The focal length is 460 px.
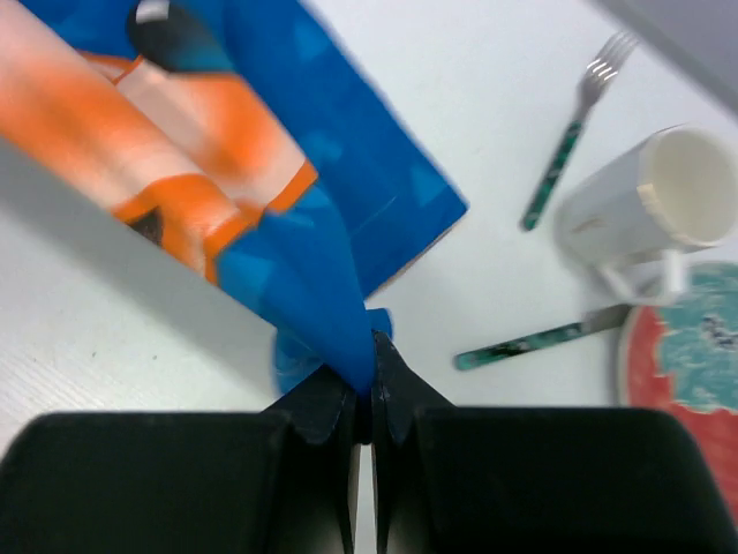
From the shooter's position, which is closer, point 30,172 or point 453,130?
point 30,172

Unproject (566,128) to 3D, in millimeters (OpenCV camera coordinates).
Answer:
(185, -134, 414)

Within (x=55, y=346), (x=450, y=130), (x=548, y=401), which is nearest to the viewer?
(x=55, y=346)

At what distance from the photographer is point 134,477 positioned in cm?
3.1

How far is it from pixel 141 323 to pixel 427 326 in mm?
208

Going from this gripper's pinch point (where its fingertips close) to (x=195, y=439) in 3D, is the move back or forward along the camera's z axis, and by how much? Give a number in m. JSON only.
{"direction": "back", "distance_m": 0.116}

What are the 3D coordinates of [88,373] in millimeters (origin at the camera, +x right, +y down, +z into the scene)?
(-186, 66, 302)

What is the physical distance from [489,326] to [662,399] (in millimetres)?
156

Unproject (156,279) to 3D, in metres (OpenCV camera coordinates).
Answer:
(-0.148, 0.003, 0.321)

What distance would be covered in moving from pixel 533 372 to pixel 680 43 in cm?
38.8

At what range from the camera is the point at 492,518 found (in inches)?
1.14

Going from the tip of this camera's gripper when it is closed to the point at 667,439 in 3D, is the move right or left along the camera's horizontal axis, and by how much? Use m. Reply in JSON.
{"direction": "right", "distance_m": 0.022}

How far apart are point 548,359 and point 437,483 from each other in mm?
370

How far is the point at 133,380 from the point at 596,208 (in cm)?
34.7

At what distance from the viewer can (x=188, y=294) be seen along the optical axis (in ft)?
1.059

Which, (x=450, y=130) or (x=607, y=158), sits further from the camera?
(x=607, y=158)

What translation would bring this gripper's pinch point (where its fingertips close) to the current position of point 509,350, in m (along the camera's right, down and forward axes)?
(0.114, 0.038, 0.209)

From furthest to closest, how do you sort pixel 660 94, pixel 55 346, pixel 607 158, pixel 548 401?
1. pixel 660 94
2. pixel 607 158
3. pixel 548 401
4. pixel 55 346

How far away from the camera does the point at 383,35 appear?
0.395 meters

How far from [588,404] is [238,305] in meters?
0.289

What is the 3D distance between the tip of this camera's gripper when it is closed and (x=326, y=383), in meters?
0.054

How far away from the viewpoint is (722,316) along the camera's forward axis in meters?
0.392

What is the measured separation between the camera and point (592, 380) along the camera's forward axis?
37.1 cm

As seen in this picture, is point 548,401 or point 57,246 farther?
point 548,401

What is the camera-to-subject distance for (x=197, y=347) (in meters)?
0.318

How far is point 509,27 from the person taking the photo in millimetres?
424

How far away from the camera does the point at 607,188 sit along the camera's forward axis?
1.039 feet
